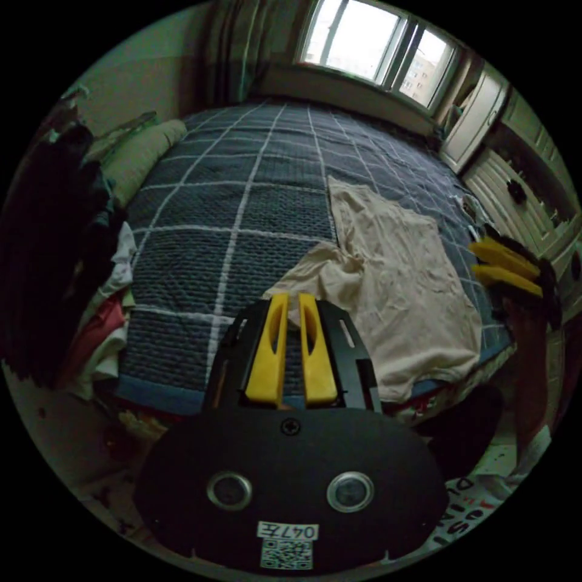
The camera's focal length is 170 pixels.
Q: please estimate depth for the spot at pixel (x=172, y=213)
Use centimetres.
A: 36
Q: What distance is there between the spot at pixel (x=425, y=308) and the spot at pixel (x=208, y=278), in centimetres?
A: 53
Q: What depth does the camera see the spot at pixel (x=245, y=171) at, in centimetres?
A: 46
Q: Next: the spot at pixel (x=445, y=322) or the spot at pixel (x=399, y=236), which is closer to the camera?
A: spot at pixel (x=445, y=322)
